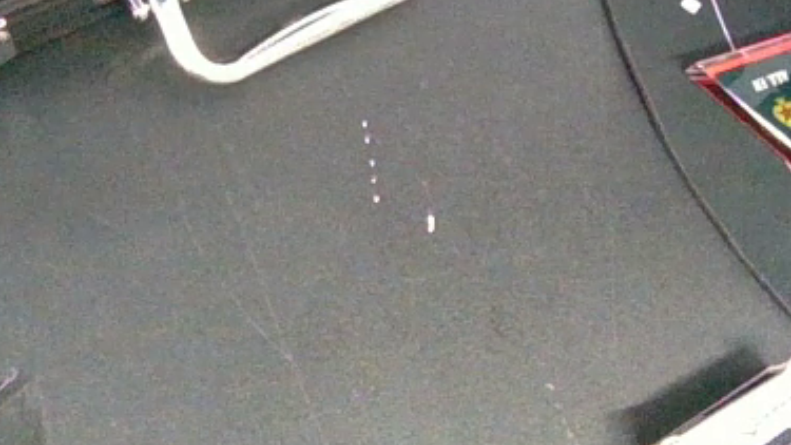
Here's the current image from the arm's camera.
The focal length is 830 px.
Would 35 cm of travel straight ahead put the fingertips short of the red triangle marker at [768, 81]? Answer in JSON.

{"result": false}

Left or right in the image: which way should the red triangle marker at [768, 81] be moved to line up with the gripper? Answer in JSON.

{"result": "left"}

